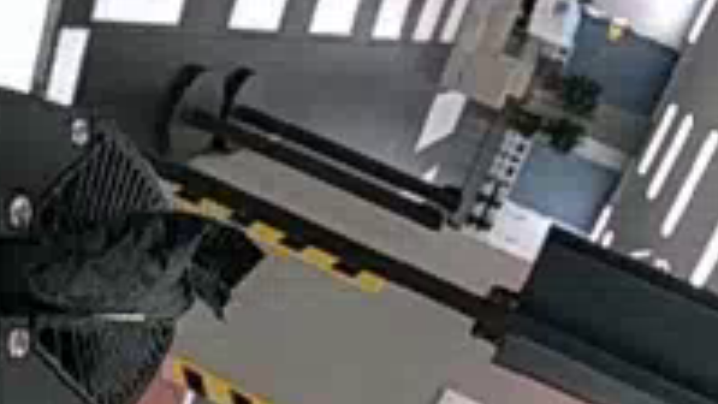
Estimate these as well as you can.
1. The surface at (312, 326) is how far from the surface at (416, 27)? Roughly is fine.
2.8 m
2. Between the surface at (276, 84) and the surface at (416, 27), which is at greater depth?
the surface at (416, 27)
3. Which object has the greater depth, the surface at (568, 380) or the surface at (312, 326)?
the surface at (312, 326)
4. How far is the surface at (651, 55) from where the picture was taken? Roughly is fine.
13.0 m
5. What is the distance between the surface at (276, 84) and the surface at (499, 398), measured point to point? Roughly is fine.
1.5 m
